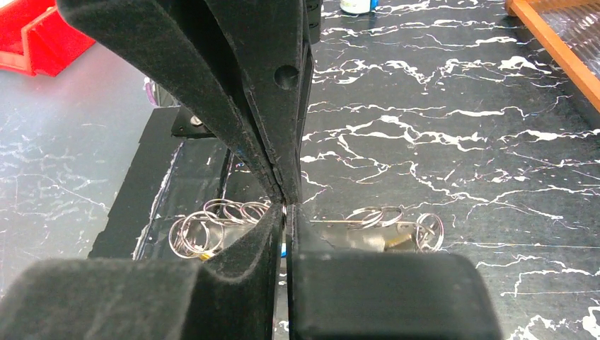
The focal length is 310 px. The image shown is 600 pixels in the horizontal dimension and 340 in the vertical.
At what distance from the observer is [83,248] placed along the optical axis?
0.32m

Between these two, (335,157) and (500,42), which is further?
(500,42)

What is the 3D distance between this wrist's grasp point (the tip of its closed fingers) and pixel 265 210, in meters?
0.17

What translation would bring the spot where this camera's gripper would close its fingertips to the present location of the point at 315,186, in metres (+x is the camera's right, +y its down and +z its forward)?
(0.023, -0.003, 0.177)

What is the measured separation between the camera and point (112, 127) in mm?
421

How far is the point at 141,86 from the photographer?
1.535 feet

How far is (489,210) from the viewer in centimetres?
28.8

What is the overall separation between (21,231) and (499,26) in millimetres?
674

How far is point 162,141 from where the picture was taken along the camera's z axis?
39.2cm

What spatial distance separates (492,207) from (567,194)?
72mm

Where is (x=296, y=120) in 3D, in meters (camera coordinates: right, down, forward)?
(-0.002, -0.020, 0.114)

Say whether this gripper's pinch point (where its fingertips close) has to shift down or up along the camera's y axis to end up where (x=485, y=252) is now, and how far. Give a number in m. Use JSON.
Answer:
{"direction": "down", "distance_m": 0.052}

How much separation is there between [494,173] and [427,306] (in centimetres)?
33.4

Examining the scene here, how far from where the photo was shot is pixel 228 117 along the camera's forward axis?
0.11m

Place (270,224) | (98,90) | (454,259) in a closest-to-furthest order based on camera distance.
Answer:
(454,259)
(270,224)
(98,90)

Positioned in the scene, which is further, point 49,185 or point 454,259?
point 49,185

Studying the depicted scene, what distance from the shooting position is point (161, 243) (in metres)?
0.31

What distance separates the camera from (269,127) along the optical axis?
0.371 ft

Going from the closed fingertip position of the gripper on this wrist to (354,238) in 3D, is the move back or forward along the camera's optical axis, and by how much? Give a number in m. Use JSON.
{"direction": "forward", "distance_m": 0.139}

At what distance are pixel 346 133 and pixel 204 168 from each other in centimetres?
17.3

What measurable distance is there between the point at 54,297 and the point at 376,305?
3.3 centimetres

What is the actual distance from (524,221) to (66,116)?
592 mm

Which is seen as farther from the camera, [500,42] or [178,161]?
[500,42]

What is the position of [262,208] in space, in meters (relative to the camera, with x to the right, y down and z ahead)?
(-0.040, 0.037, 0.320)

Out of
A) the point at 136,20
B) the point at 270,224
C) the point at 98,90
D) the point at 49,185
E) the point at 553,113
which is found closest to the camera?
the point at 136,20

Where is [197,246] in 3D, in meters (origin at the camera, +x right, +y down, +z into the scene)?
(-0.102, 0.073, 0.304)

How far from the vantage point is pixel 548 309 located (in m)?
0.24
